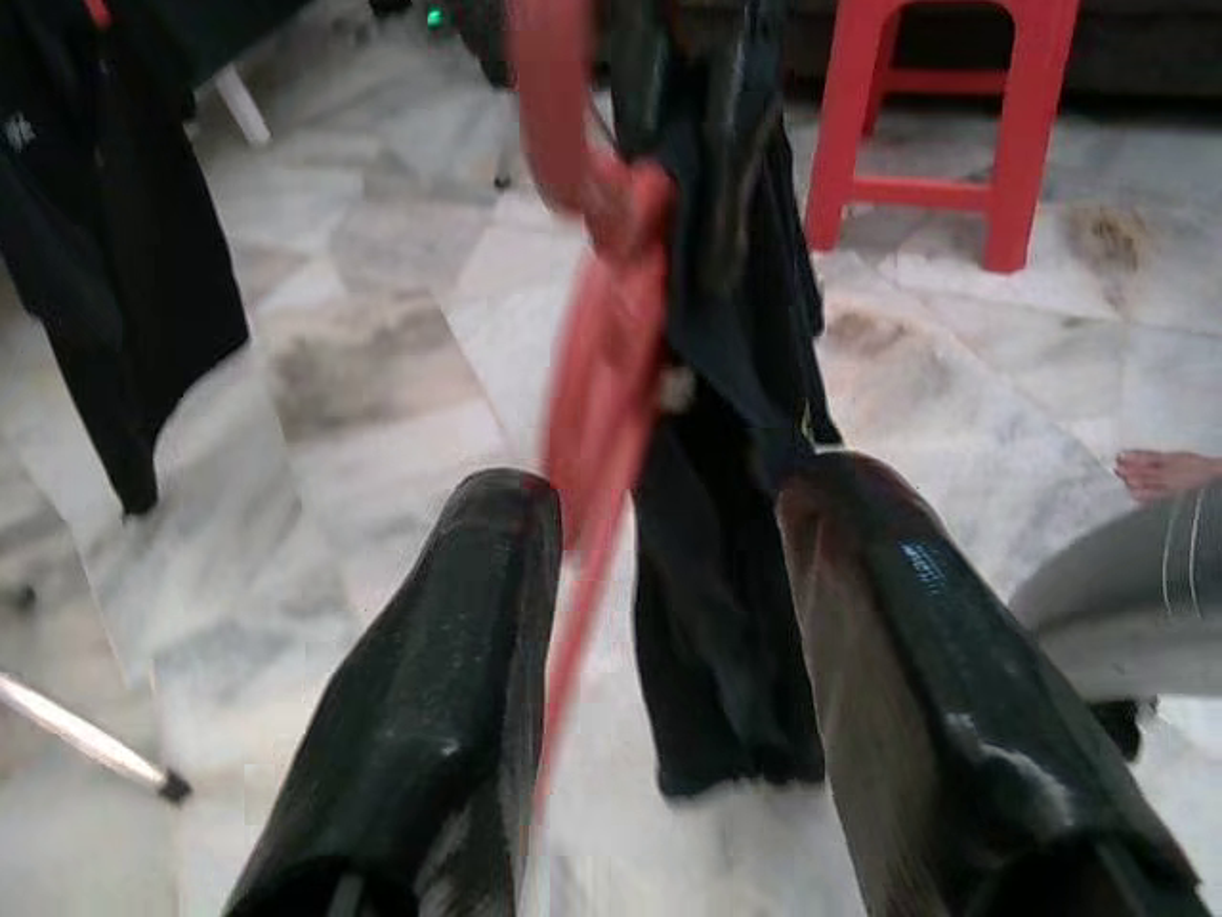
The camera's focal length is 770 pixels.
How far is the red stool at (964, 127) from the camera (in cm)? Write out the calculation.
Actual size ~ 29.0 cm
Opposite edges: (824, 106), (1049, 141)
Apparent size = sqrt((1049 - 824)**2 + (141 - 106)**2) = 228 px
Distance from the camera = focal length * actual size / apparent size = 770 * 29.0 / 228 = 97.9 cm
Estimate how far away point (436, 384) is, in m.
1.160
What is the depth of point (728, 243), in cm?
19.7
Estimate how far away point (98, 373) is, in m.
0.895
